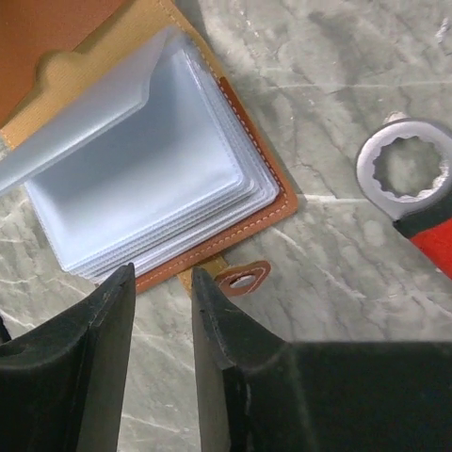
Would telling the robot to swing its gripper leftward in the camera frame send it away from it or toward it, with respect to the brown wallet? toward it
Taking min over x of the image's centre point and the brown wallet, which would be picked, the centre or the object? the object
